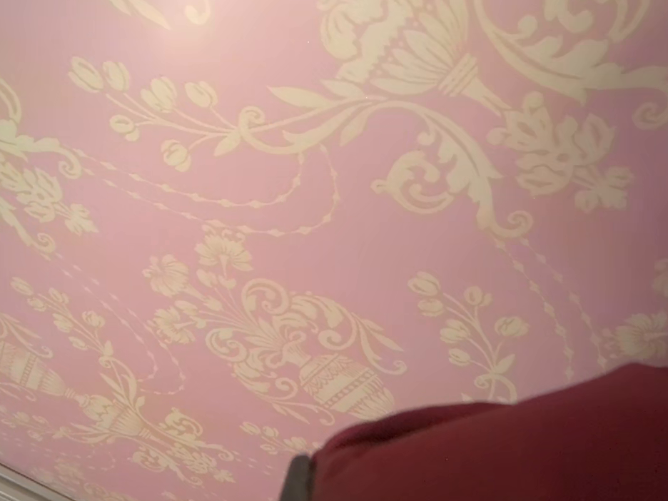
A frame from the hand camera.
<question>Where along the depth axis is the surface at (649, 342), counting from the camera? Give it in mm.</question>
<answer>Approximately 369 mm.</answer>
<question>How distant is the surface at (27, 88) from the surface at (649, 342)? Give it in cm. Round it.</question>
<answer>Approximately 48 cm.</answer>
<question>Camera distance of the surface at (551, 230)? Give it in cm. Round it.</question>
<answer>Approximately 32 cm.</answer>
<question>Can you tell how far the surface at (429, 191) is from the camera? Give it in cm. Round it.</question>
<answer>Approximately 32 cm.</answer>
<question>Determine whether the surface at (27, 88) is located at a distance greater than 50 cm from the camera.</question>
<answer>No.</answer>
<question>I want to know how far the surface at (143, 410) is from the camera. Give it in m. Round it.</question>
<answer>Approximately 0.58 m.</answer>
